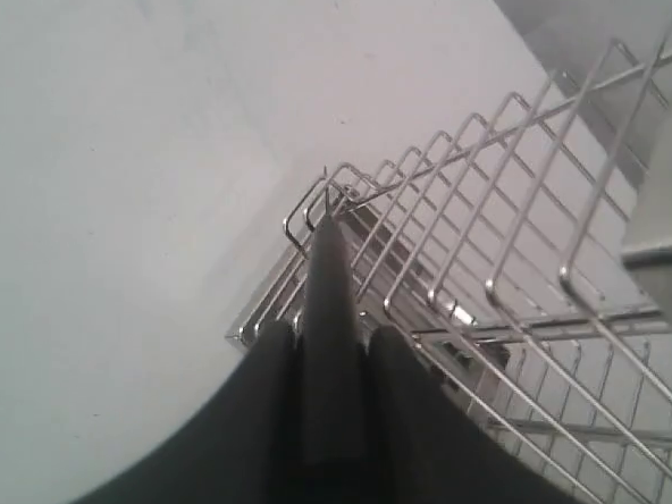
What's the range from the camera to the knife at pixel (332,329)?
A. 0.108 metres B. 0.065 metres
Answer: A
How much farther away does point (418,60) sit than point (191,17)?
A. 0.081 metres B. 0.152 metres C. 0.043 metres
Answer: A
How far away does point (548,502) sit from the point where this was shot?
A. 0.122 metres B. 0.062 metres C. 0.031 metres
Answer: B
Quick one: depth of point (223,171)?
A. 0.612 metres B. 1.312 metres C. 0.285 metres D. 0.133 metres
Answer: C
